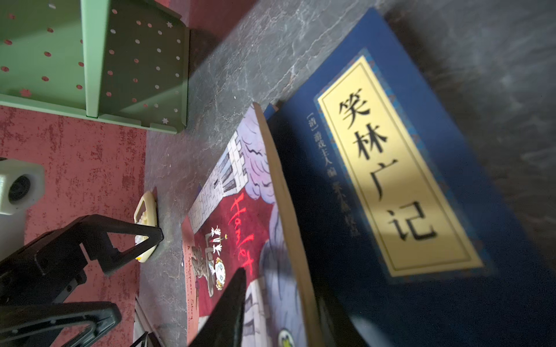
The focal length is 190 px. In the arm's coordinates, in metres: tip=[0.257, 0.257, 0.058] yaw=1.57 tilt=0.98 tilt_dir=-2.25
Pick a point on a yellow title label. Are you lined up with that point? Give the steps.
Yellow title label: pixel (423, 242)
Spot straight below the gripper: (275, 280)
Error right in the image ≈ 0.054 m
Error up in the image ≈ 0.023 m
Image right, in the arm's axes = (cos(yaw), sin(yaw)) = (cos(1.57), sin(1.57)) = (0.001, 1.000)
Image up, in the arm's axes = (-sin(yaw), cos(yaw)) = (-1.000, 0.001)
Move = error right * image right + error up * image up = 0.054 * (0.001, 1.000) + 0.023 * (-1.000, 0.001) = (-0.023, 0.054) m
New position = tip + move = (0.257, 0.257) + (-0.023, 0.054) = (0.234, 0.311) m
Distance to move = sqrt((-0.023)^2 + 0.054^2) = 0.059 m
Lined up (within 0.02 m)? 0.059 >= 0.02, so no
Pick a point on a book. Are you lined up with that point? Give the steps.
Book: pixel (240, 229)
Spot straight below the gripper: (275, 280)
Error right in the image ≈ -0.035 m
Error up in the image ≈ 0.018 m
Image right, in the arm's axes = (cos(yaw), sin(yaw)) = (cos(1.57), sin(1.57)) = (0.001, 1.000)
Image up, in the arm's axes = (-sin(yaw), cos(yaw)) = (-1.000, 0.001)
Move = error right * image right + error up * image up = -0.035 * (0.001, 1.000) + 0.018 * (-1.000, 0.001) = (-0.018, -0.035) m
New position = tip + move = (0.257, 0.257) + (-0.018, -0.035) = (0.239, 0.222) m
Distance to move = sqrt((-0.018)^2 + (-0.035)^2) = 0.039 m
Lined up (within 0.02 m)? 0.039 >= 0.02, so no
